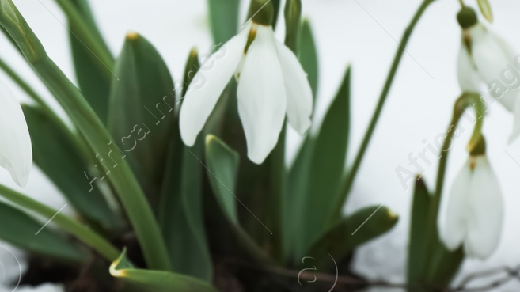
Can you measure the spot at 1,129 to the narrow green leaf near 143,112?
approximately 5.4 centimetres
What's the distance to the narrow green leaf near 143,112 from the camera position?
approximately 23.1 centimetres
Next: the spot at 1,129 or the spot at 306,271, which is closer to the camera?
the spot at 1,129
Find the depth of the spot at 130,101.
approximately 22.9 centimetres
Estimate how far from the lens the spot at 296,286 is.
approximately 25.4 centimetres
